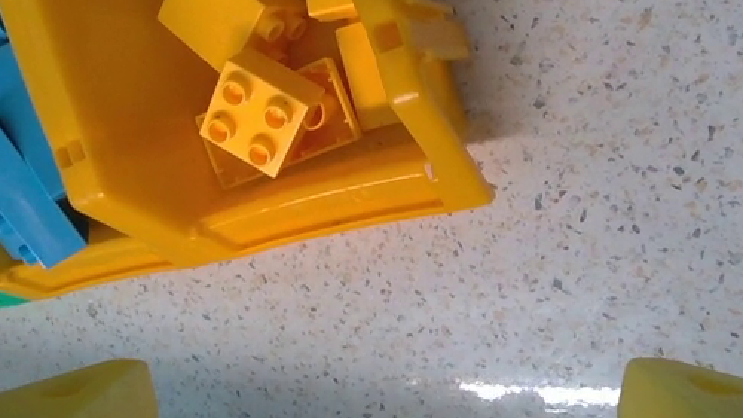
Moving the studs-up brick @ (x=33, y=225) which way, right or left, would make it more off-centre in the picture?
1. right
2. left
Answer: 2.
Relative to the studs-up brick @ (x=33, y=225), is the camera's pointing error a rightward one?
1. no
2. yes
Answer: 2.
